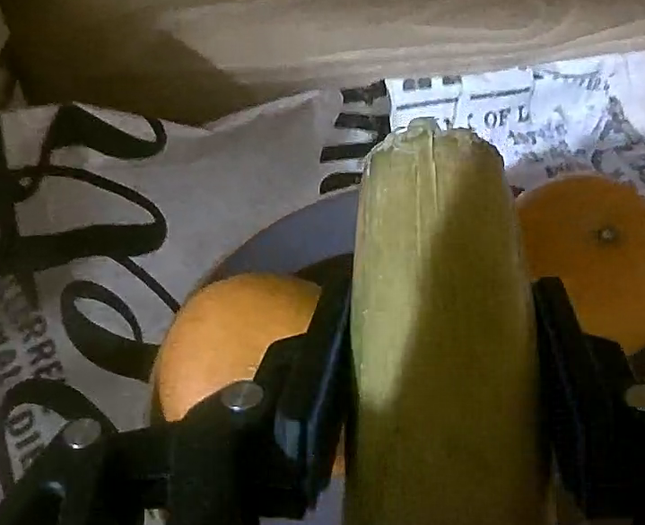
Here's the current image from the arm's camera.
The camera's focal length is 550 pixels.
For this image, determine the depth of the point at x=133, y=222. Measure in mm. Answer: 207
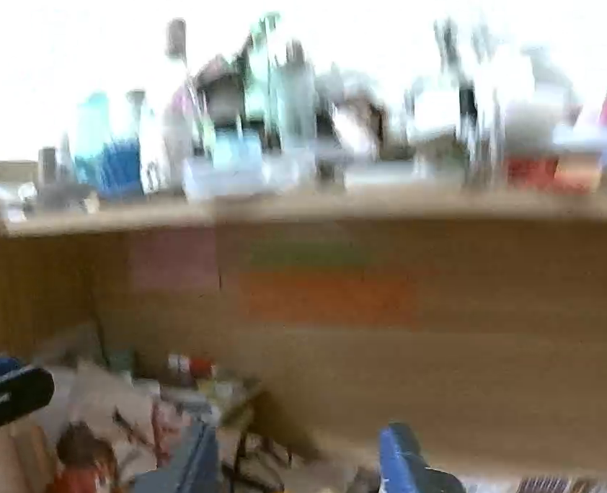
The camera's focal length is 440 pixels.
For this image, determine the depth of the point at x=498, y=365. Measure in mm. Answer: 433
